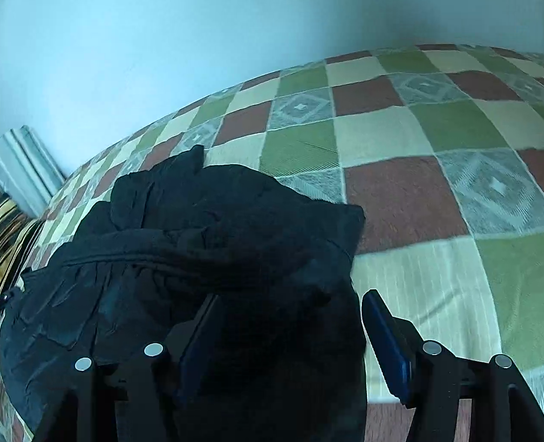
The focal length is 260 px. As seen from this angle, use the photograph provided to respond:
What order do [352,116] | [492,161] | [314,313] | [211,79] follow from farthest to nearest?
[211,79] > [352,116] > [492,161] > [314,313]

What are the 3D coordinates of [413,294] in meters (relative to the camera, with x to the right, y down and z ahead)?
(0.090, 0.047, 0.147)

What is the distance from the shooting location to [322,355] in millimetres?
138

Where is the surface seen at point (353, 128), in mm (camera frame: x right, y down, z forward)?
(94, -109, 285)

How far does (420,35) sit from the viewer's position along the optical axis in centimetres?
39.9

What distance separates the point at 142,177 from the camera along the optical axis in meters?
0.374

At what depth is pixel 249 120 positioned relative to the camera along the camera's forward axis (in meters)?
0.406

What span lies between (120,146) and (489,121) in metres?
0.891

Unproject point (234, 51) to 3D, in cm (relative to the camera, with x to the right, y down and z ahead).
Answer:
(-9.8, -40.3, 53.4)

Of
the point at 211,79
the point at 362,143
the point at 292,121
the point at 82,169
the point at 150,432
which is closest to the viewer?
the point at 150,432

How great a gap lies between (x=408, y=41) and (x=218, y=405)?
665mm

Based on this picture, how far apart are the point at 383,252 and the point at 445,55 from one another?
44.5 centimetres

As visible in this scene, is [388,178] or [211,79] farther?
[211,79]

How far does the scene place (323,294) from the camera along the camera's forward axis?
0.525 ft

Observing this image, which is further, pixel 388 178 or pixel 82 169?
pixel 82 169

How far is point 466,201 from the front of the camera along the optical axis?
0.170 meters

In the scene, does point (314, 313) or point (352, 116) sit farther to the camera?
point (352, 116)

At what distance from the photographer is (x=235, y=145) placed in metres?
0.367

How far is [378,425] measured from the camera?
10.4 centimetres

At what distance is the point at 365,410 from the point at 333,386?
25mm

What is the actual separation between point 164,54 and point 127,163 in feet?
1.000

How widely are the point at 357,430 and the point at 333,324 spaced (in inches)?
2.68

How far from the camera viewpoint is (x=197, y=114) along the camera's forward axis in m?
0.547
